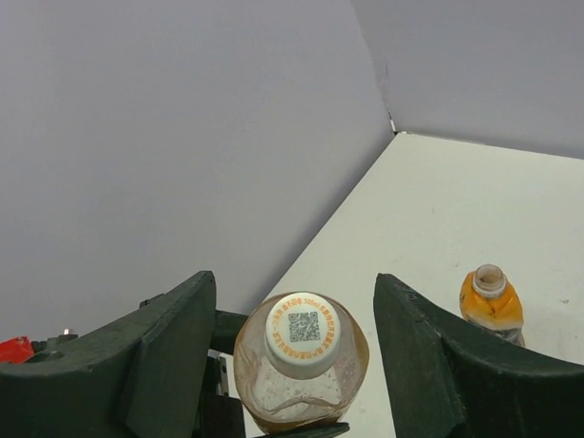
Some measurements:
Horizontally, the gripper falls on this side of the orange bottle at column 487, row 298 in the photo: left
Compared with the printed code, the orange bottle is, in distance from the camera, farther.
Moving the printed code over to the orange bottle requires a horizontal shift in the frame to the right.
